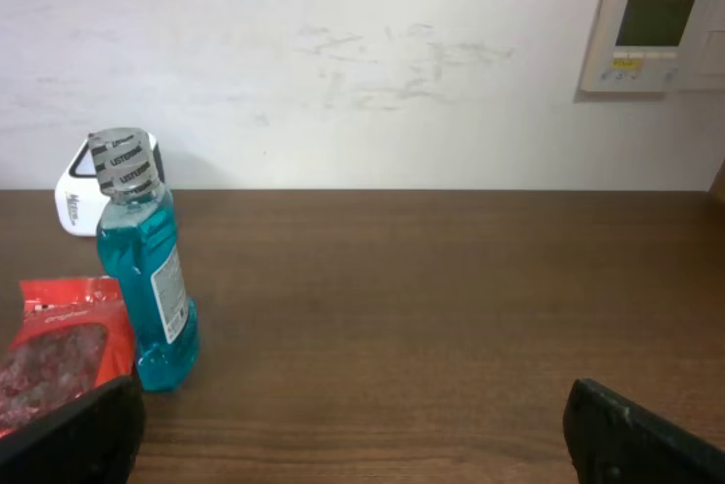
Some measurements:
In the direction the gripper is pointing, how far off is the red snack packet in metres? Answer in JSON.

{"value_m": 0.159}

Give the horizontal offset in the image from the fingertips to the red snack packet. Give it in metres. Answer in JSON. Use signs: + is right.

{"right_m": -0.190}

